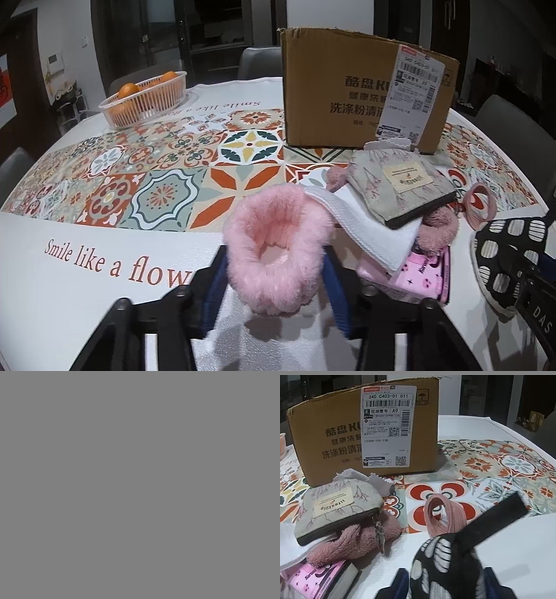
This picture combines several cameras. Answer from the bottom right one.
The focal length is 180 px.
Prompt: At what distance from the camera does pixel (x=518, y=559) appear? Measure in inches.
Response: About 6.0 inches

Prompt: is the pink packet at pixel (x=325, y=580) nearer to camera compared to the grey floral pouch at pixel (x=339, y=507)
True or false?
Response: True

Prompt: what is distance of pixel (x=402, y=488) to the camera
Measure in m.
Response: About 0.266 meters

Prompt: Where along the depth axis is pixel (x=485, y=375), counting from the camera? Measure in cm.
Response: About 294.6 centimeters

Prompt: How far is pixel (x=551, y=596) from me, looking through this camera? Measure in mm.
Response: About 112 millimeters

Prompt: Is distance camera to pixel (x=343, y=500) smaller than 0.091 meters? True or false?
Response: False

